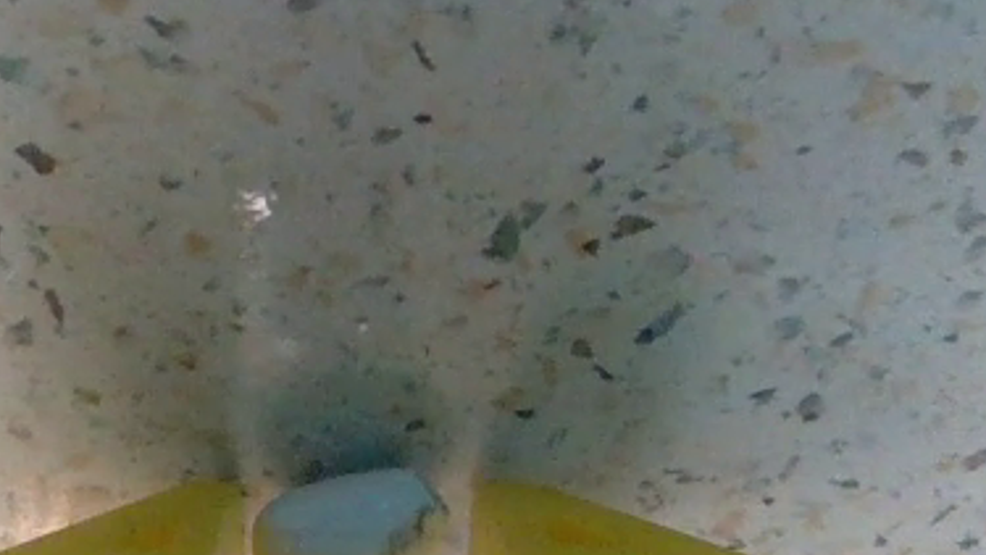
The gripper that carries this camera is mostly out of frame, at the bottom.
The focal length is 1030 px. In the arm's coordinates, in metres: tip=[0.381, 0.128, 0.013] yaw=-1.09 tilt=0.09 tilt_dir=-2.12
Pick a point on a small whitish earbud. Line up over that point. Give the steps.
Small whitish earbud: at (343, 540)
Where the gripper would land: (355, 529)
Gap right in the picture ≈ -0.001 m
Gap up in the picture ≈ 0.006 m
Picture right, in the arm's axes = (cos(yaw), sin(yaw)) = (cos(-1.09), sin(-1.09)) = (0.462, -0.887)
Picture up, in the arm's axes = (-sin(yaw), cos(yaw)) = (0.887, 0.462)
Move = gap right * picture right + gap up * picture up = -0.001 * (0.462, -0.887) + 0.006 * (0.887, 0.462) = (0.005, 0.004) m
New position = tip + move = (0.381, 0.128) + (0.005, 0.004) = (0.386, 0.132) m
Length of the move = sqrt(0.005^2 + 0.004^2) = 0.006 m
Lined up before the move (within 0.02 m)? 0.006 < 0.02, so yes
